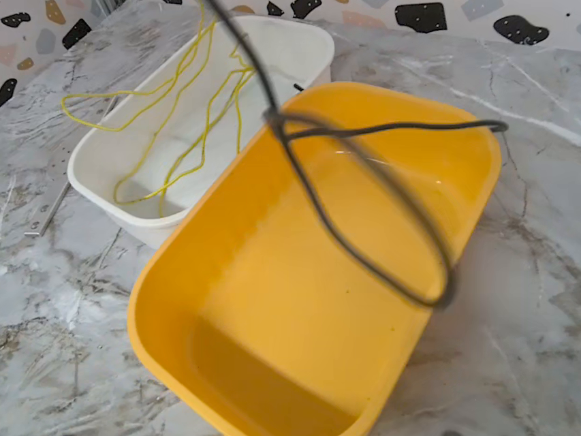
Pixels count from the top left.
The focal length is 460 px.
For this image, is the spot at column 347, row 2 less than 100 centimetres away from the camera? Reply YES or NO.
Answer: YES
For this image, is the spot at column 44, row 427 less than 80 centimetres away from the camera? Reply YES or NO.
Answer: YES
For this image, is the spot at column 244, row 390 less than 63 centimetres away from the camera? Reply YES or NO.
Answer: YES
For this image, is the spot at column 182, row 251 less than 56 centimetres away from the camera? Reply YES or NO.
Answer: YES
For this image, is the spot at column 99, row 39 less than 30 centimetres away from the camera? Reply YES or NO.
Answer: NO
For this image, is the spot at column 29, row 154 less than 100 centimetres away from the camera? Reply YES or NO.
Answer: YES
